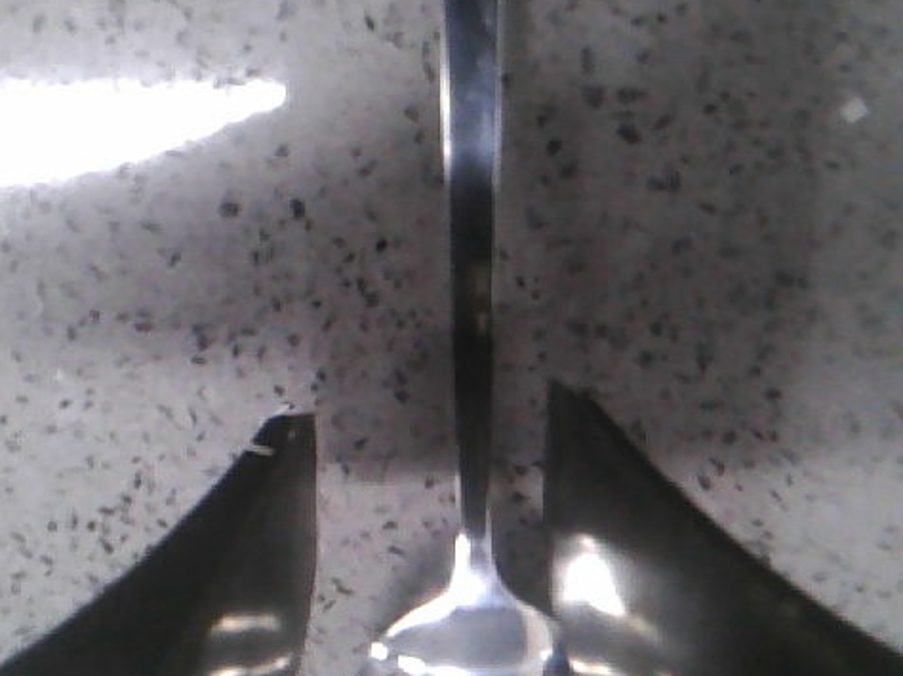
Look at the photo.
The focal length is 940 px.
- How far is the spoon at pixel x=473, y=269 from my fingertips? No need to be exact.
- roughly 3 centimeters
